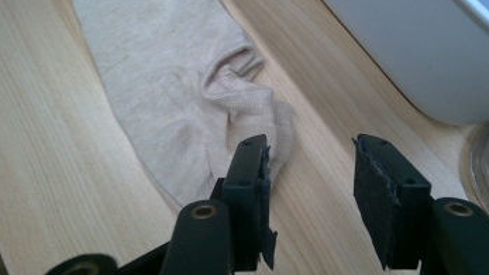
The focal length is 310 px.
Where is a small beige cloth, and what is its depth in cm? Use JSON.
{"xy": [176, 57], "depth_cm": 18.0}
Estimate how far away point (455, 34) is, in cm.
10.7
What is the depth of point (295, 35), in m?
0.18
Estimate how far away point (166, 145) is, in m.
0.17
